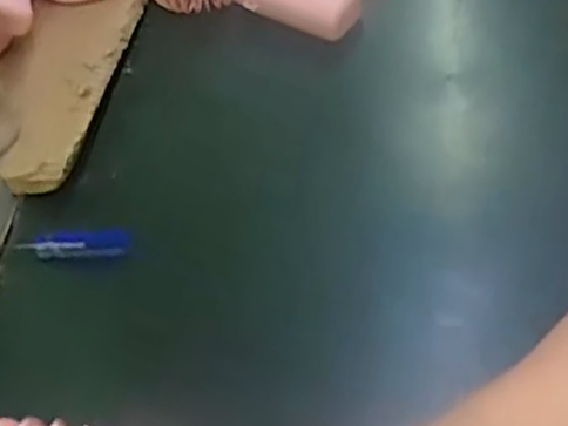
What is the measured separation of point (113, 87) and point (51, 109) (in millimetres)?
54

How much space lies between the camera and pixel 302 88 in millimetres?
557

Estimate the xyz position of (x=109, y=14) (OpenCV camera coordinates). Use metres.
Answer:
(-0.129, -0.149, 0.625)

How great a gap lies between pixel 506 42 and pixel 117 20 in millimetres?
285

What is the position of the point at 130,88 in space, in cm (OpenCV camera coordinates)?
(-10.9, -8.9, 59.9)

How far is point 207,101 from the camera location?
0.579 meters

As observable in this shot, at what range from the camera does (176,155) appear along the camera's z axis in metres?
0.559

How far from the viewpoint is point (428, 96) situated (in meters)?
0.543

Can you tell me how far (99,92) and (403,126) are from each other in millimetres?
209

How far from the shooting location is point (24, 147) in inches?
21.64

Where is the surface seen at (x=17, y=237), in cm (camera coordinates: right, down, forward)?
(-16.0, 1.4, 51.8)

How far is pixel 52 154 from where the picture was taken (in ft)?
1.761

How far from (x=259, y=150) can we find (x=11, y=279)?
17.0 cm

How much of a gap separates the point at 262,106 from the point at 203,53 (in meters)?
0.073

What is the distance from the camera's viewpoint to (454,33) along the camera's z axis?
0.555 meters

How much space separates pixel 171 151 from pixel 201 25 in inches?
4.65

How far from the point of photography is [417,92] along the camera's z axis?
1.789 ft

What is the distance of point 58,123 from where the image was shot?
22.07 inches
